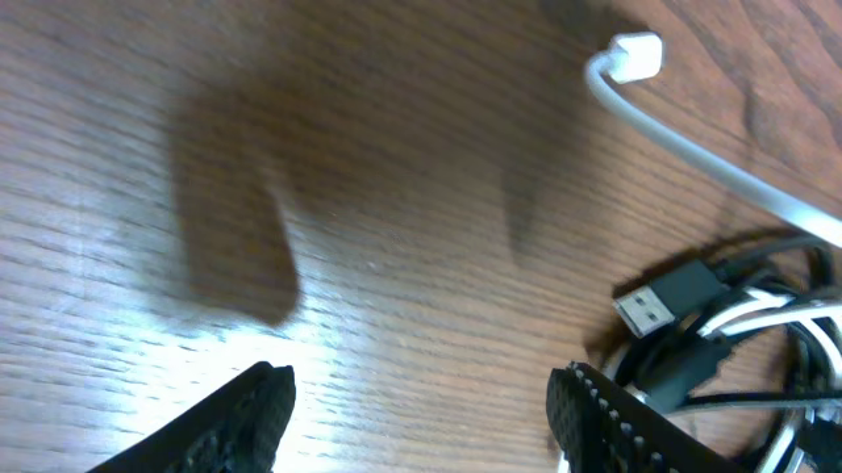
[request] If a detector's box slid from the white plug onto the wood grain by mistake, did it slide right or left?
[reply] Left.
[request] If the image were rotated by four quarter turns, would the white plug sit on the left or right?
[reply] Right.
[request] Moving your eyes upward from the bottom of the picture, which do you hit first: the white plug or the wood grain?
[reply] The wood grain.
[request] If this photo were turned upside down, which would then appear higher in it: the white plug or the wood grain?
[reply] The wood grain.
